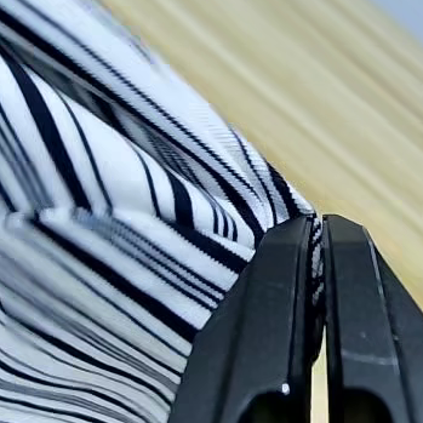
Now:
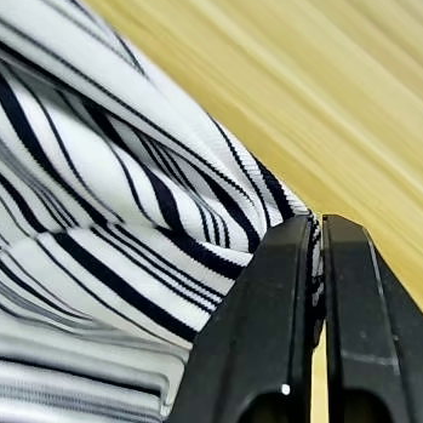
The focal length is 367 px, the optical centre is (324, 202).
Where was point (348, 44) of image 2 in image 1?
[343, 81]
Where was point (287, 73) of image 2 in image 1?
[296, 104]
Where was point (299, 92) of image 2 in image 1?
[305, 118]
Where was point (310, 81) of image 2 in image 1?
[313, 110]
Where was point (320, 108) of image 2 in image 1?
[320, 130]
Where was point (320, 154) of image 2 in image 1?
[319, 162]
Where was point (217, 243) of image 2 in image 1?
moved
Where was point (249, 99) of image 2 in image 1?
[268, 123]
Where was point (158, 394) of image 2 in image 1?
hidden
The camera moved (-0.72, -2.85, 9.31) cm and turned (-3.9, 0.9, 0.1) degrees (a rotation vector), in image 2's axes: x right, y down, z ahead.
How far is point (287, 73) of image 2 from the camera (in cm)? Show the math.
Same point in image 1: (296, 104)
Lens distortion: small
Without the rotation = (296, 104) rotated by (3.9, -0.9, -0.1) degrees = (289, 77)
Parallax in y = 77 - 73 = 4 px, too small to triangulate
Depth by eye ≈ 28.8 cm
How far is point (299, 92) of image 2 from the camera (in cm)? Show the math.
Same point in image 1: (305, 118)
Lens distortion: small
Without the rotation = (305, 118) rotated by (3.9, -0.9, -0.1) degrees = (299, 91)
Parallax in y = 91 - 92 = -1 px, too small to triangulate
Depth by eye ≈ 28.1 cm
